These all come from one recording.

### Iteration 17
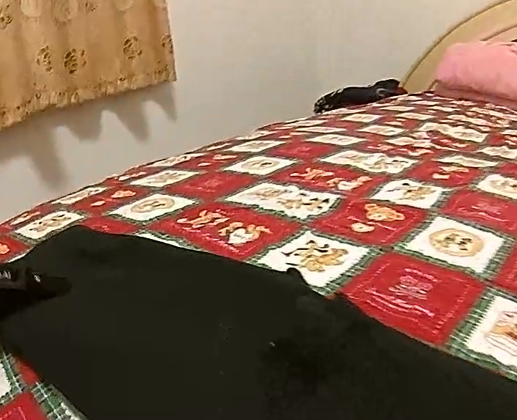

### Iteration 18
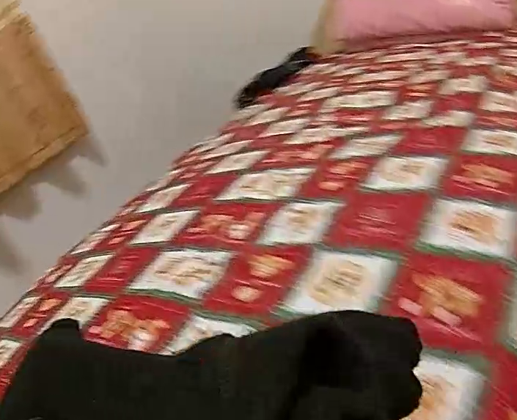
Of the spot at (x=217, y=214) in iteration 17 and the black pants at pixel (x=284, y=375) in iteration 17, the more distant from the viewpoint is the spot at (x=217, y=214) in iteration 17.
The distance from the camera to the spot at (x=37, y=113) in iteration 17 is 134.7 centimetres.
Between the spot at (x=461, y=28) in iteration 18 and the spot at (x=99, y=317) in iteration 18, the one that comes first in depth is the spot at (x=99, y=317) in iteration 18.
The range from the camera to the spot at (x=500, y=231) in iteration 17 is 39.2 centimetres.
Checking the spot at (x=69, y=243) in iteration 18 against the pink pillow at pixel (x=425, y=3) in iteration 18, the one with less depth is the pink pillow at pixel (x=425, y=3) in iteration 18.
